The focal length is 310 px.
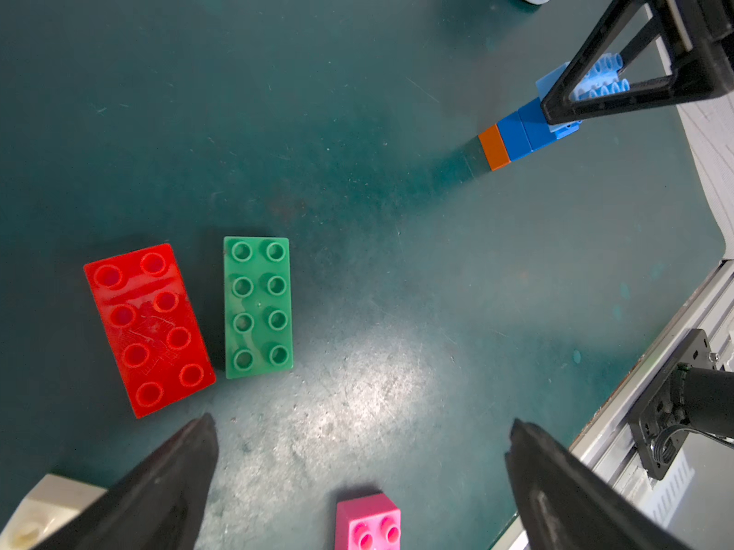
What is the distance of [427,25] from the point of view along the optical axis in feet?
0.80

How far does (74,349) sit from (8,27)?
0.447ft

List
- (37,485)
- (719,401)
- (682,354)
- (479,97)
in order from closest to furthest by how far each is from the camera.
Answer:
(37,485)
(479,97)
(719,401)
(682,354)

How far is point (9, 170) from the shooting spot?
0.420 ft

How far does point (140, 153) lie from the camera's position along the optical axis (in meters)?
0.15

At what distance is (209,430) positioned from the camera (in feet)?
0.30

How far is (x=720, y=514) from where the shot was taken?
14.78 inches

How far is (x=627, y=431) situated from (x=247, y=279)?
38.2 centimetres

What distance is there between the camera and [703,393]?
313 mm

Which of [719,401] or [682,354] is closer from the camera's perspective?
[719,401]

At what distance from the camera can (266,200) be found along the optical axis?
174 mm

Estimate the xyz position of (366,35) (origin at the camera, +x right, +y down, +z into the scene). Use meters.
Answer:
(0.000, -0.159, 0.215)

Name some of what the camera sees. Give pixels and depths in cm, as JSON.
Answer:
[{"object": "white brick", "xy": [49, 512], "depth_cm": 11.3}, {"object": "pink brick", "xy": [368, 520], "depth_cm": 16.3}, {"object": "green brick", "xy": [258, 307], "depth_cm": 15.1}, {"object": "red brick", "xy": [148, 328], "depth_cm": 13.2}]

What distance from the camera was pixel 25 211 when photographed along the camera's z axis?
12.9 centimetres

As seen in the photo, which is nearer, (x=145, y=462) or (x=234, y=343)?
(x=145, y=462)

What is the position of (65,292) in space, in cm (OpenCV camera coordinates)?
(-13.1, 0.7, 13.3)

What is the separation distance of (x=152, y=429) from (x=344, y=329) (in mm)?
103

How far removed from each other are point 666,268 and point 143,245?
53.2 centimetres
